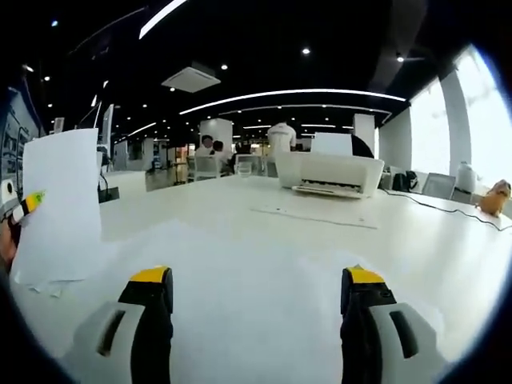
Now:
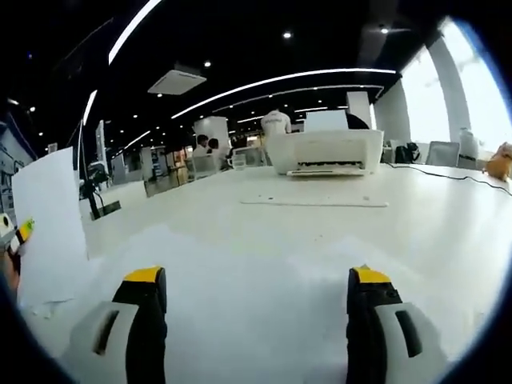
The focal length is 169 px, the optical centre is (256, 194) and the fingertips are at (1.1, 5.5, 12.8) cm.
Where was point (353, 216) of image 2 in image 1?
[349, 233]
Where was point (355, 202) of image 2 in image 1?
[352, 222]
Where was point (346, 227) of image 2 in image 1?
[342, 242]
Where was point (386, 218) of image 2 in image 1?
[379, 238]
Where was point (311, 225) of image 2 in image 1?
[313, 237]
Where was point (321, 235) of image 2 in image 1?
[320, 247]
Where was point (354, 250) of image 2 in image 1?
[348, 259]
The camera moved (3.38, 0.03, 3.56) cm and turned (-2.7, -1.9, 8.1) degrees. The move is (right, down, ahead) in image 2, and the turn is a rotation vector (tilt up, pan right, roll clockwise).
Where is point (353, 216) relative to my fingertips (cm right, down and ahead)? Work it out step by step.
Match in image 1: (349, 233)
Lens distortion: too large to triangulate
Depth by eye ≈ 22.5 cm
Right of the camera ≈ 14.7 cm
Down from the camera ≈ 3.4 cm
Offset = (right, down, depth) − fingertips = (14.7, 3.4, 22.5) − (1.1, 5.5, 12.8) = (13.6, -2.1, 9.7) cm
Between the fingers? no
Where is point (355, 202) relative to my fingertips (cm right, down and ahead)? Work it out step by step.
Match in image 1: (352, 222)
Lens distortion: too large to triangulate
Depth by eye ≈ 27.0 cm
Right of the camera ≈ 18.1 cm
Down from the camera ≈ 1.6 cm
Offset = (right, down, depth) − fingertips = (18.1, 1.6, 27.0) − (1.1, 5.5, 12.8) = (17.0, -3.9, 14.2) cm
Between the fingers? no
